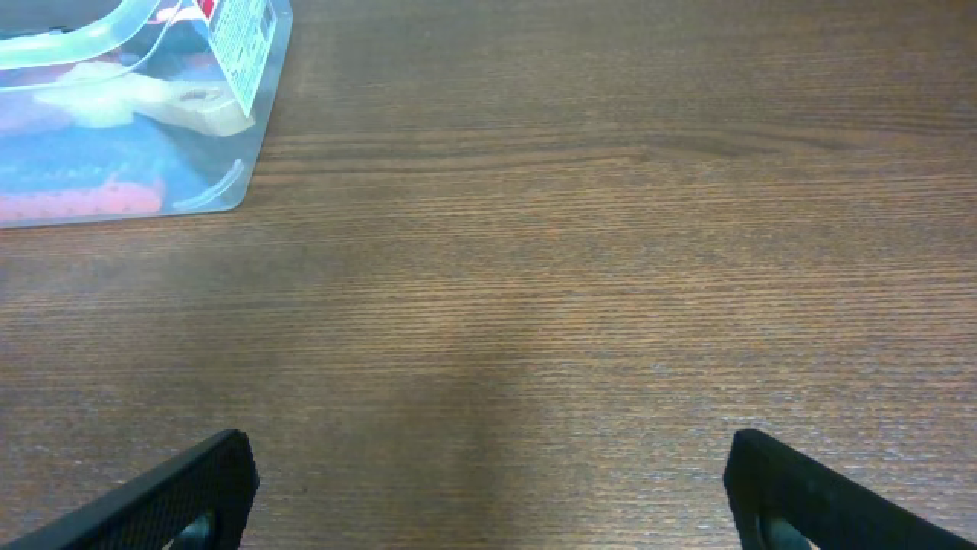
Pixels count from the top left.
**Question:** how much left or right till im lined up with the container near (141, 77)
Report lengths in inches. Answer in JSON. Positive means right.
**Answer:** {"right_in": -5}

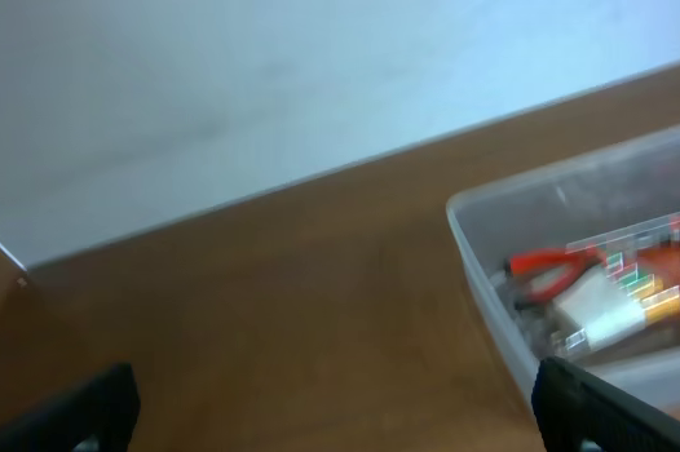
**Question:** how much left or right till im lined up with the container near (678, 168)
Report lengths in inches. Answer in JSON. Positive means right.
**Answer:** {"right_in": 12}

